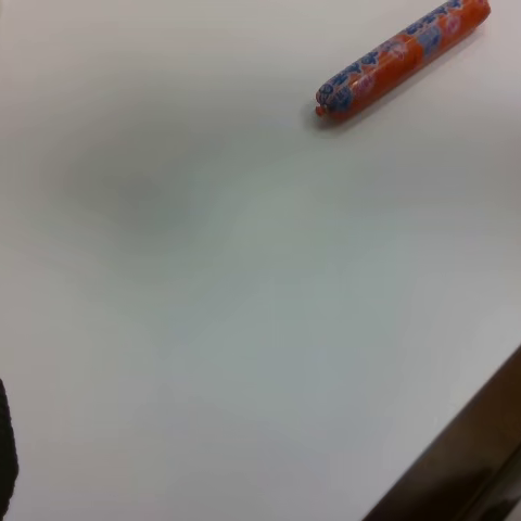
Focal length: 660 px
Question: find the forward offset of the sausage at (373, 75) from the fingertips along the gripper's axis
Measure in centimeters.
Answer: 36.3 cm

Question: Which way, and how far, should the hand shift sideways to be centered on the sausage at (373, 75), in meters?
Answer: Right: 0.078 m

